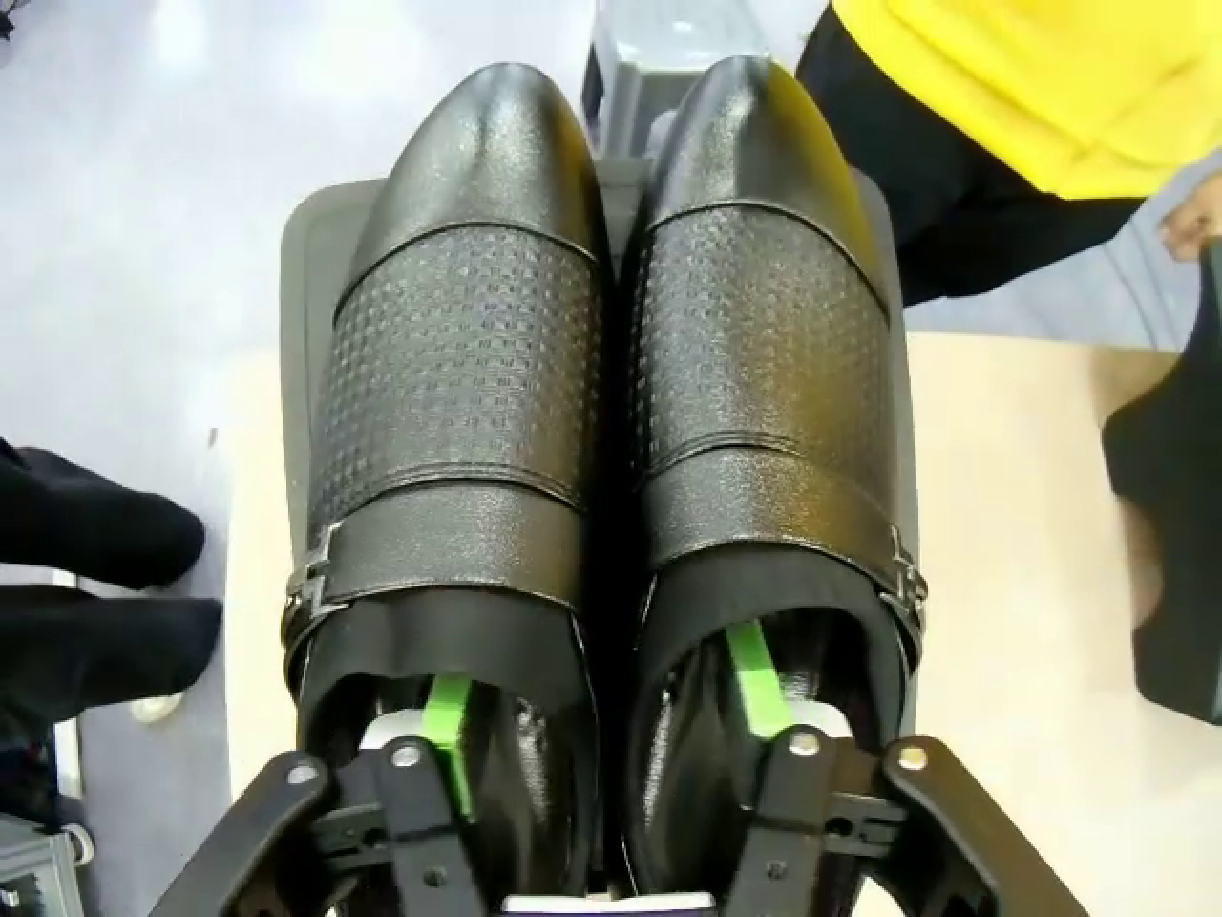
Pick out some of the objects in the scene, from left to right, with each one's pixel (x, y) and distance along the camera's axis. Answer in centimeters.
- black plastic part: [249, 835]; 7.7 cm
- black plastic part: [1163, 447]; 28.6 cm

